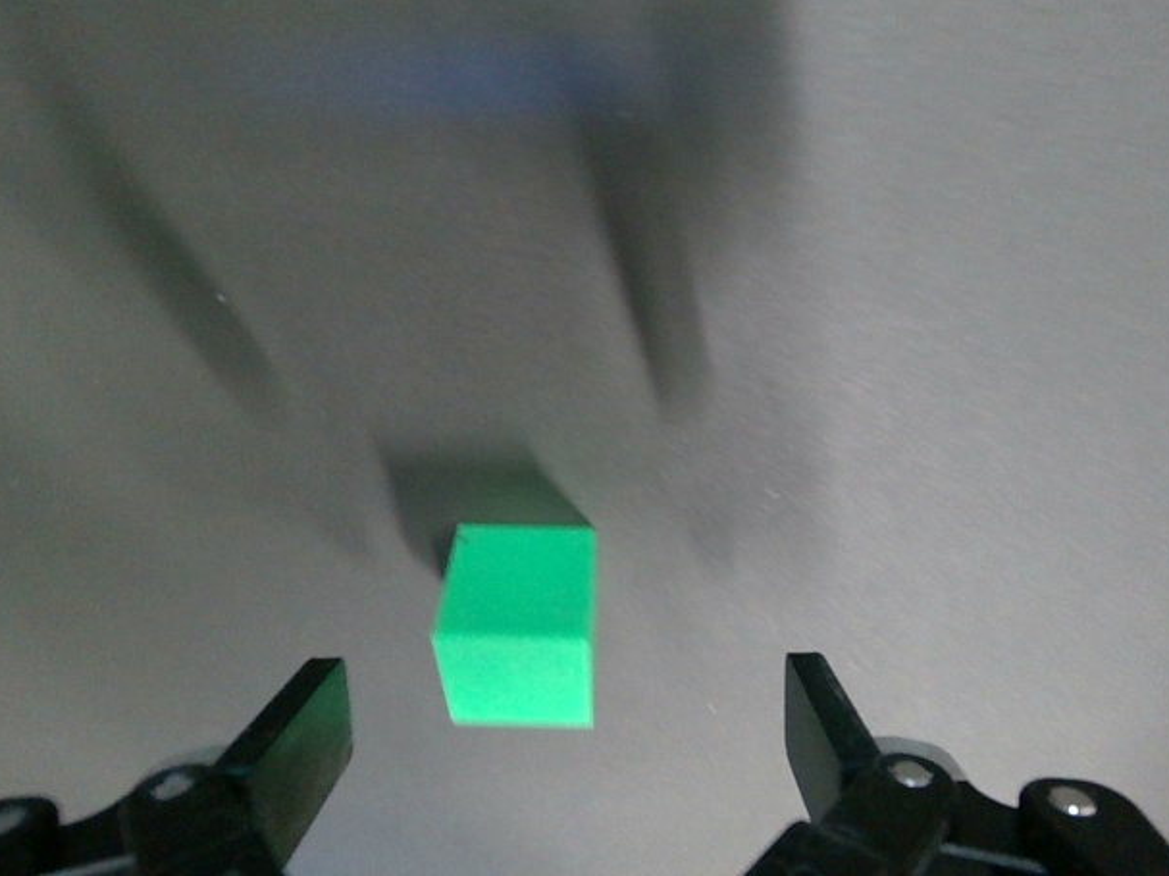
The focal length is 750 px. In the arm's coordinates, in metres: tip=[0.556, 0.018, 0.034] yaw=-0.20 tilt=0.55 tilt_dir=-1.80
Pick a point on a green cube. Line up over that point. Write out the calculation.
Green cube: pixel (515, 624)
Going straight down, the gripper lands at: (571, 676)
Offset right in the image ≈ -0.013 m
Offset up in the image ≈ 0.012 m
Image right, in the arm's axes = (cos(yaw), sin(yaw)) = (cos(-0.20), sin(-0.20)) = (0.980, -0.199)
Image up, in the arm's axes = (-sin(yaw), cos(yaw)) = (0.199, 0.980)
Move = offset right * image right + offset up * image up = -0.013 * (0.980, -0.199) + 0.012 * (0.199, 0.980) = (-0.010, 0.014) m
Target = tip + move = (0.556, 0.018) + (-0.010, 0.014) = (0.546, 0.032) m
Length of the move = sqrt((-0.010)^2 + 0.014^2) = 0.017 m
Already lined up (within 0.02 m)? 0.017 < 0.02, so yes
